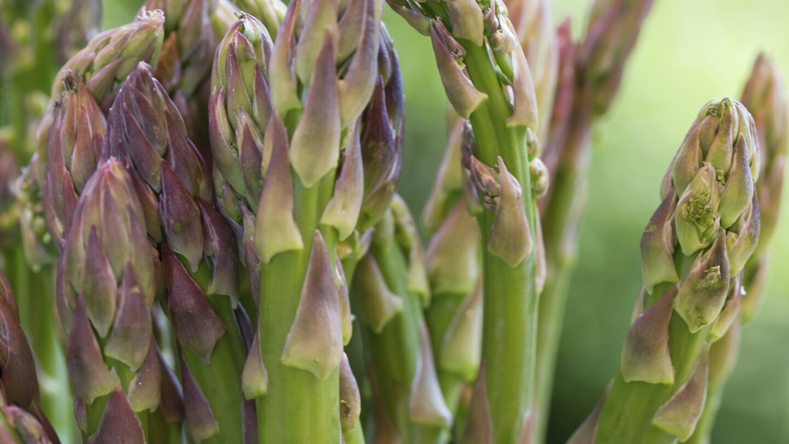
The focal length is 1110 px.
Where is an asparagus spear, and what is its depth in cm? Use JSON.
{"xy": [455, 275], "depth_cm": 21.8}
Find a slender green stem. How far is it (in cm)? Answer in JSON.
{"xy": [560, 255], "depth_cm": 24.3}
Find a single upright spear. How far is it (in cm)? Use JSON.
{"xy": [686, 283], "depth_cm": 17.9}
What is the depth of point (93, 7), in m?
0.24
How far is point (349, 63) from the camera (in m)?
0.17
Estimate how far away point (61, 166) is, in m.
0.18
